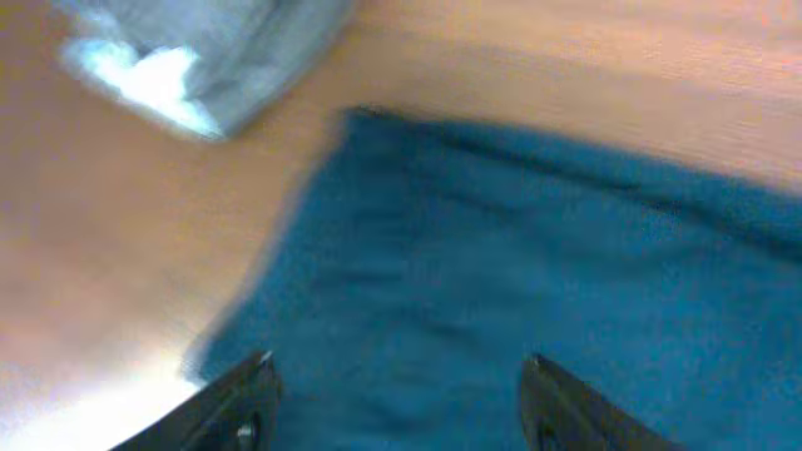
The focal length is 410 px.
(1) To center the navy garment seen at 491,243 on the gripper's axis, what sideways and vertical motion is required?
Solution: The gripper should go 2.1 inches to the right and 1.4 inches down.
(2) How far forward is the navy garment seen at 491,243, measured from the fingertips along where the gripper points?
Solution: About 5.4 inches.
